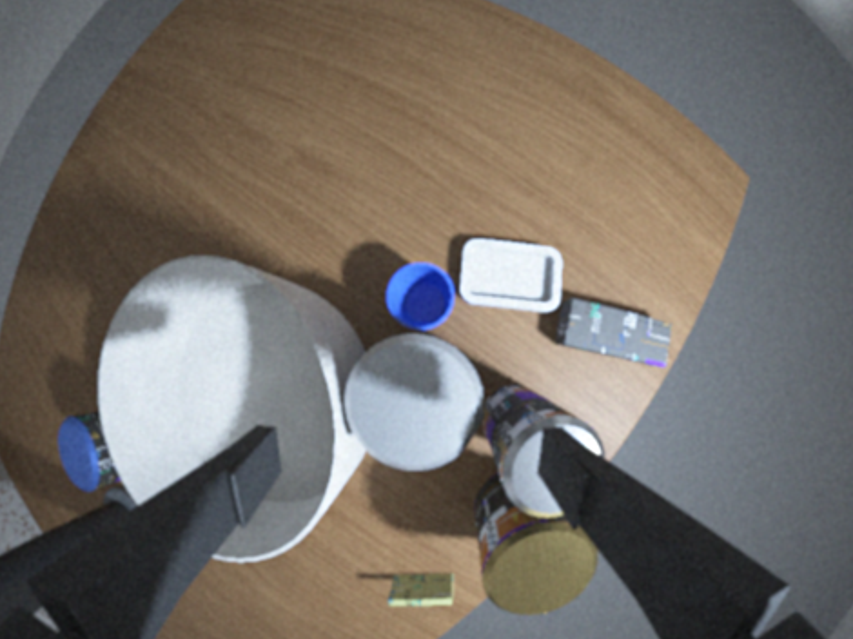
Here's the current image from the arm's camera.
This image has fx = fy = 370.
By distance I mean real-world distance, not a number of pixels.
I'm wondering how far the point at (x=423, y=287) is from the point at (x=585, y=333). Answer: 5 inches
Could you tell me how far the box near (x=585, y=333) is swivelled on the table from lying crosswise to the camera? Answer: 11°
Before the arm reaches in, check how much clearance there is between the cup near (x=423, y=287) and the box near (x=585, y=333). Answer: 4 inches
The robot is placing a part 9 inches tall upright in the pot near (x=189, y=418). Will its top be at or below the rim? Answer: No
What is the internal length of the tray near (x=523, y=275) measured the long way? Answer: 3 inches
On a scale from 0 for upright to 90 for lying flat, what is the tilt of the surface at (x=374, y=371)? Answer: 89°
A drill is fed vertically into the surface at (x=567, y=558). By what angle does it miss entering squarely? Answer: 0°
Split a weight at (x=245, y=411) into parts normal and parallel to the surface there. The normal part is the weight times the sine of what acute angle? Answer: 90°
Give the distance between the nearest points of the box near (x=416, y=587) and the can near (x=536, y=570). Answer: 2 inches
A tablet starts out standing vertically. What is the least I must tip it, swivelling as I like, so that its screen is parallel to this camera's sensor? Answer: 85°
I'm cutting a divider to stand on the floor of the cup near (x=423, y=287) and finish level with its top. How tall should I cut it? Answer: 2 inches
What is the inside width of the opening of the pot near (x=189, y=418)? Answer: 8 inches
